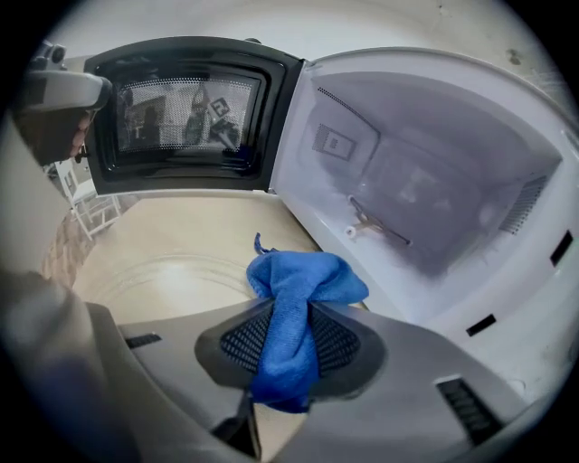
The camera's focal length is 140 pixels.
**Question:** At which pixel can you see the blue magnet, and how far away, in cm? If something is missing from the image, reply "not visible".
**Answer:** not visible

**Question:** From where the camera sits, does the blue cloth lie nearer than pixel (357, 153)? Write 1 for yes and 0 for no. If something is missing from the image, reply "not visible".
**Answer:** 1

